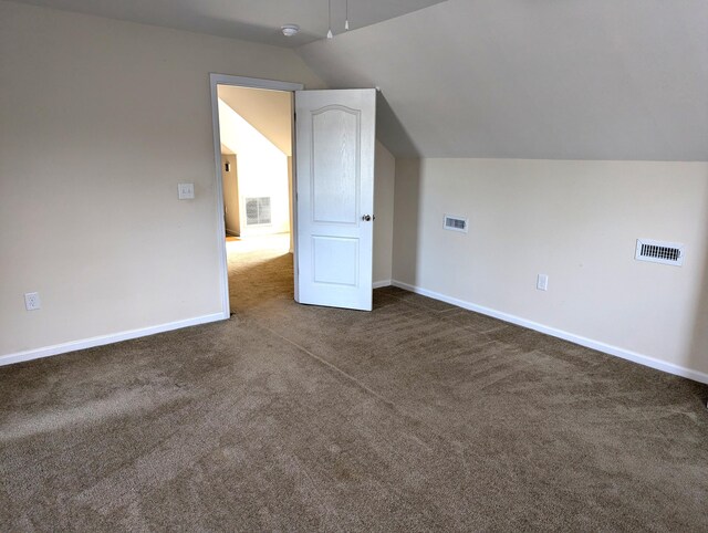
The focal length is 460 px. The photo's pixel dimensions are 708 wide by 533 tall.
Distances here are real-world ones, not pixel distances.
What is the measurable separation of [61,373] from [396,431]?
2263 millimetres

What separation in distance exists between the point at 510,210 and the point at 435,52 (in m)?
1.45

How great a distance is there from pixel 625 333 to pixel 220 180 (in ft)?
10.9

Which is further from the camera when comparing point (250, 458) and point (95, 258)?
point (95, 258)

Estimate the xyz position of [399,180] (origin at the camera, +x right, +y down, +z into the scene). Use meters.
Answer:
(0.49, -0.92, 4.97)

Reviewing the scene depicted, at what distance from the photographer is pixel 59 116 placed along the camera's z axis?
10.3ft

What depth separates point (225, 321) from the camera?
13.3ft

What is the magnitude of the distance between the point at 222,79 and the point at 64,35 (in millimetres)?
1091

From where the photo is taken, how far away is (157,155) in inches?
140

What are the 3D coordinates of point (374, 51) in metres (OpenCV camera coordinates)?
(0.16, -1.68, 3.62)

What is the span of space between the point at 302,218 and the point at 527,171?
78.6 inches

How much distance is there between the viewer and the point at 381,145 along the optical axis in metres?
4.87

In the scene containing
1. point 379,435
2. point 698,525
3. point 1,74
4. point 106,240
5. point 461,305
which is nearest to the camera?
point 698,525

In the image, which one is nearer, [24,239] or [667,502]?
[667,502]

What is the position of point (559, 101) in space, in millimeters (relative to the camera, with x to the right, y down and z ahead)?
(1355, -1092, 3068)

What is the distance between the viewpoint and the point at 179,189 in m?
3.71

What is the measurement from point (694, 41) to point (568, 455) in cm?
210

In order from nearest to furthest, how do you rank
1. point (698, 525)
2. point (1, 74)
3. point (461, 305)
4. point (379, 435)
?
point (698, 525) → point (379, 435) → point (1, 74) → point (461, 305)

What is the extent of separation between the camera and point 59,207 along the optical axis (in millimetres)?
3221

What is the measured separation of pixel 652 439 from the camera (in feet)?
7.83

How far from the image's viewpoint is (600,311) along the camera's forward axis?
3.46 metres

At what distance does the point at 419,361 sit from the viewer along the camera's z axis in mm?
3279

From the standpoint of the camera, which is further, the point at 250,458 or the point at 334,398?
the point at 334,398
